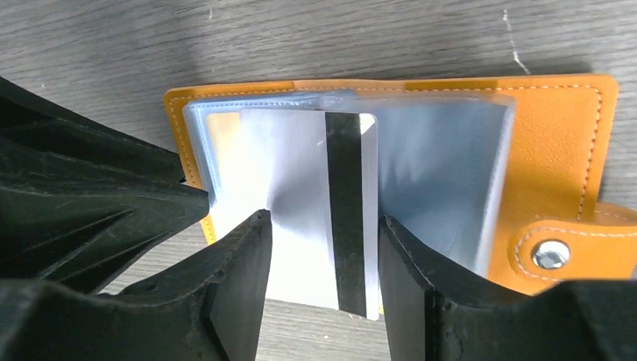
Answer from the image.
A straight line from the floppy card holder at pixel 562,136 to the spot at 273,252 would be 11.6cm long.
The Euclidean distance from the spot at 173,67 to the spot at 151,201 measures 5.8cm.
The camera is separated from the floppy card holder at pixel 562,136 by 11.3cm.
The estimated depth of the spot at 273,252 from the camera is 16.5cm.
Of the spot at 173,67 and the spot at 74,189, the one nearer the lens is the spot at 74,189.
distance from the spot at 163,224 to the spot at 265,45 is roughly 8.1cm
